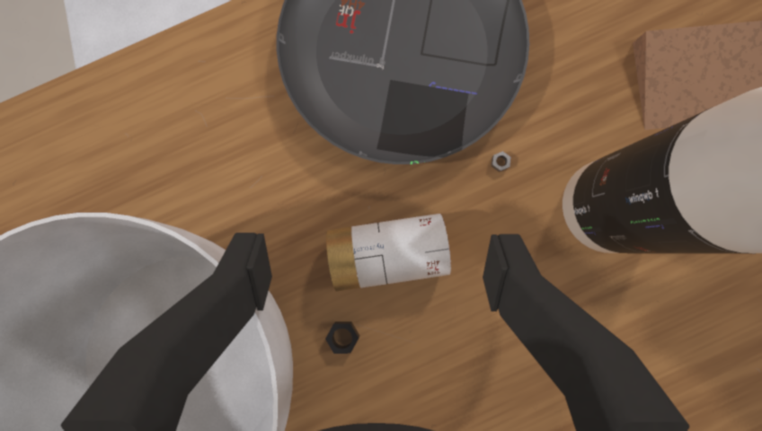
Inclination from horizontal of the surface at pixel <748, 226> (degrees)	67
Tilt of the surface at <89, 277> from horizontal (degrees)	73
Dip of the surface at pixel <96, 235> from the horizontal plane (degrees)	82
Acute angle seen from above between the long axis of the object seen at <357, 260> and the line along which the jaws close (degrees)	9
